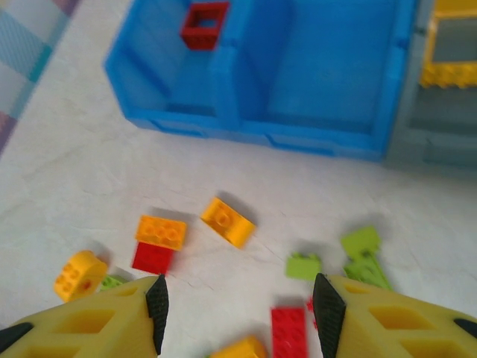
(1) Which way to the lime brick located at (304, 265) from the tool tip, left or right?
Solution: right
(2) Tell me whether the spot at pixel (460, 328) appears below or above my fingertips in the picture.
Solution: below
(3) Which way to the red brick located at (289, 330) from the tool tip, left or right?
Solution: right
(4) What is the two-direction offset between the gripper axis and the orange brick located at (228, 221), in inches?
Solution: left: 0.4 in / down: 4.3 in
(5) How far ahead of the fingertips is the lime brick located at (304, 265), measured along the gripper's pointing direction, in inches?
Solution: 5.5 in
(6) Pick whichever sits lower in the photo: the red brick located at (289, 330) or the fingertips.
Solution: the red brick located at (289, 330)
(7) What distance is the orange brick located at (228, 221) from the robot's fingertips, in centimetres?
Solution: 22.8 cm
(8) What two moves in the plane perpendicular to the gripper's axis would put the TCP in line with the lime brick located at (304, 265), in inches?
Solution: right: 2.4 in / down: 4.7 in
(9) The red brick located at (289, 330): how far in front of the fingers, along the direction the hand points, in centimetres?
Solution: 11.3 cm
